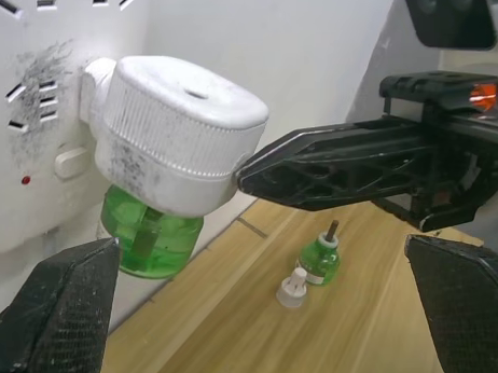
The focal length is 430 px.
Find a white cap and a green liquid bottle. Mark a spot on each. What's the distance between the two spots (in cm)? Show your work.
White cap: pixel (292, 288), depth ≈ 42.3 cm
Green liquid bottle: pixel (149, 235), depth ≈ 13.7 cm
Gap in the image plane ≈ 10.6 cm
Depth gap = 42.3 − 13.7 = 28.6 cm
Distance = √(gap in the image plane² + depth gap²) = √(10.6² + 28.6²) = 30.5 cm
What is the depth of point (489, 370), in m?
0.07
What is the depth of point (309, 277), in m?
0.45
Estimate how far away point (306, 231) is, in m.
0.53
